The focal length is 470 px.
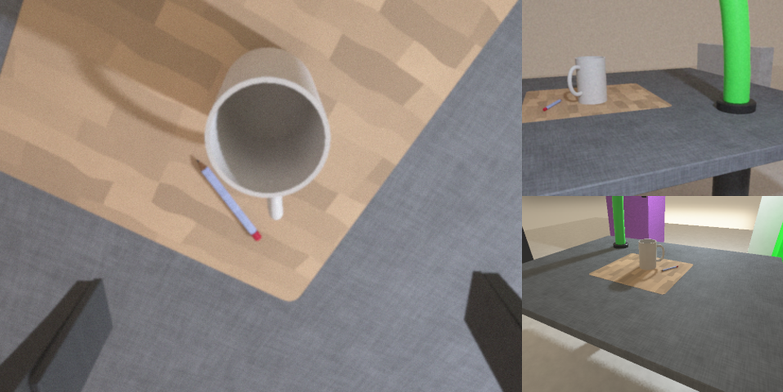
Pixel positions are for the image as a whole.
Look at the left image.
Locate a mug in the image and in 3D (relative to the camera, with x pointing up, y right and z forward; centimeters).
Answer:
[267, 126], at (5.7, 0.6, 39.2)

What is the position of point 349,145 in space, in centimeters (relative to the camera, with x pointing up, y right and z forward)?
(4.3, 7.7, 40.2)

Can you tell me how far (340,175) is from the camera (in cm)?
41.4

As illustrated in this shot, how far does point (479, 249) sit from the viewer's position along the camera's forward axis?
1.456 feet

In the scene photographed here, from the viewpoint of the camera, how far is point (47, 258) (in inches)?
18.02

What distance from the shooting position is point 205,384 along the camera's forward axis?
20.73 inches

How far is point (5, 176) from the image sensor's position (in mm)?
422

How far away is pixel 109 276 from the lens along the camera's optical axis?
0.465m

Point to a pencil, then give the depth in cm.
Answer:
(229, 201), 41.9 cm

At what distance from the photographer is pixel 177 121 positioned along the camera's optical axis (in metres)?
0.396

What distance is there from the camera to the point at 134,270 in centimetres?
46.2
